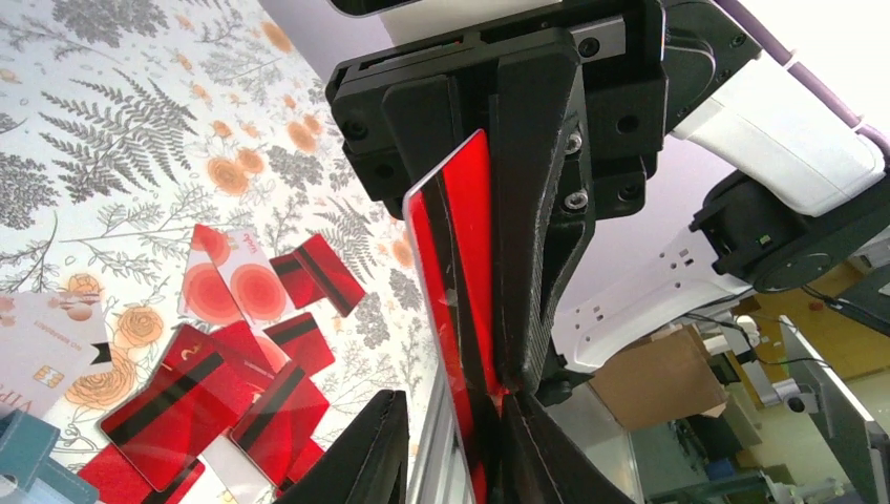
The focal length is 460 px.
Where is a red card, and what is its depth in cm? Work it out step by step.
Position in the image: (195, 398)
Edges: (125, 455), (224, 360)
Span in pixels = sqrt((224 - 125)^2 + (455 - 360)^2) = 137 px
Actual span ≈ 8.4 cm
Distance = focal length * actual span / span in pixels = 460 * 8.4 / 137 = 28.2 cm
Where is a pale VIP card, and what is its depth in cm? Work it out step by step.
Position in the image: (47, 357)
Edges: (49, 308), (49, 408)
Span in pixels = 408 - 308 = 100 px
Actual span ≈ 5.8 cm
Distance = focal length * actual span / span in pixels = 460 * 5.8 / 100 = 26.7 cm
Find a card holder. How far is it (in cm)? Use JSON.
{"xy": [38, 477], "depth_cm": 21.9}
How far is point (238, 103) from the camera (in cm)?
48.6
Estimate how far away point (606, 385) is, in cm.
97.5
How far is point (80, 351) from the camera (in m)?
0.266
